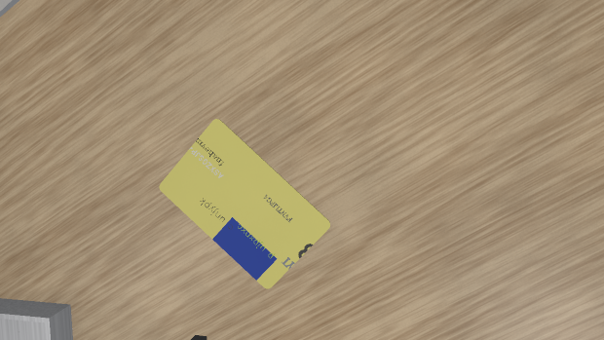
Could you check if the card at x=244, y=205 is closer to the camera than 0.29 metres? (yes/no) Yes
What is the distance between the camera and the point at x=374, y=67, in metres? 0.192 metres
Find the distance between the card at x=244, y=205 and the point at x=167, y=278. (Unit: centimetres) 6.6 centimetres
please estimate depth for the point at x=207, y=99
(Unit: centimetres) 20.6 centimetres
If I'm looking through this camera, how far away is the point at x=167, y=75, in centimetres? 20.7 centimetres
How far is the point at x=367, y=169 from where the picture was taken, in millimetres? 198 millimetres
